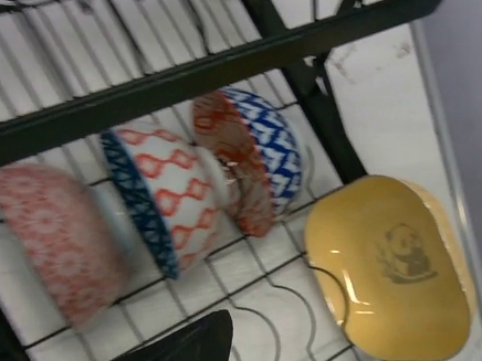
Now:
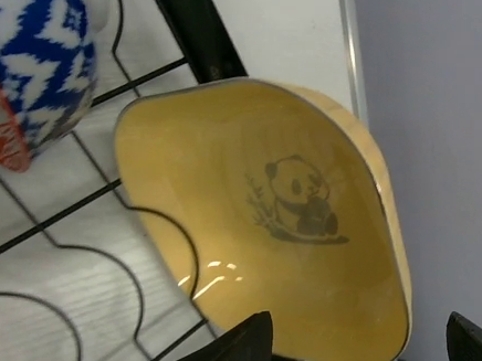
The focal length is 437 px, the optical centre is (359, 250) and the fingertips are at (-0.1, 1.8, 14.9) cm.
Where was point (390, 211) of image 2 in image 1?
[452, 246]
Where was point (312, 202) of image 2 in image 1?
[413, 251]
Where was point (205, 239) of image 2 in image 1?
[351, 286]
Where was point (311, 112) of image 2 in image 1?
[408, 192]
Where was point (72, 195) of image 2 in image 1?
[282, 260]
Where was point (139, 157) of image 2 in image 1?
[317, 234]
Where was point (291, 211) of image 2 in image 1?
[402, 261]
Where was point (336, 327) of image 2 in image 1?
[430, 339]
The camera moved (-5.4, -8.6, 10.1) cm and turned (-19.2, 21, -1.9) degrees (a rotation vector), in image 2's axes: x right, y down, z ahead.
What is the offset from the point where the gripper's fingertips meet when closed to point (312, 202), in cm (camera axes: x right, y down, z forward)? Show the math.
Match in image 1: (413, 251)
Lens distortion: small
Corrected for the turn = (413, 251) rotated by (19.2, -21, 1.9) degrees = (250, 95)
Parallax in y = 95 - 202 = -107 px
Pixels from centre = 95 - 250 = -155 px
Depth = (focal length * move down - pixels from centre * move ahead) / parallax = (437 * (-8.6) - (-155) * 10.1) / (-107) = (-3758.2 - (-1565.5)) / (-107) = -2192.7 / (-107) = 20.5 cm
Right of the camera = (x - centre x) * depth / focal length = (312 - 359) * 20.5 / 437 = -2.2 cm
Down from the camera = (y - centre y) * depth / focal length = (202 - 250) * 20.5 / 437 = -2.3 cm
From the fingertips = (right, down, depth) - fingertips = (-2.2, -2.3, 20.5) - (-0.1, 1.8, 14.9) = (-2.1, -4.1, 5.6) cm
Between the fingers? no
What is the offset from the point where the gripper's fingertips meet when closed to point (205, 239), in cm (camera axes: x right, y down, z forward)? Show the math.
Match in image 1: (351, 286)
Lens distortion: small
Corrected for the turn = (351, 286) rotated by (19.2, -21, 1.9) degrees = (179, 129)
Parallax in y = 129 - 239 = -110 px
Pixels from centre = 129 - 250 = -121 px
Depth = (focal length * move down - pixels from centre * move ahead) / parallax = (437 * (-8.6) - (-121) * 10.1) / (-110) = (-3758.2 - (-1222.1)) / (-110) = -2536.1 / (-110) = 23.1 cm
Right of the camera = (x - centre x) * depth / focal length = (205 - 359) * 23.1 / 437 = -8.1 cm
Down from the camera = (y - centre y) * depth / focal length = (239 - 250) * 23.1 / 437 = -0.6 cm
From the fingertips = (right, down, depth) - fingertips = (-8.1, -0.6, 23.1) - (-0.1, 1.8, 14.9) = (-8.0, -2.4, 8.2) cm
Between the fingers? no
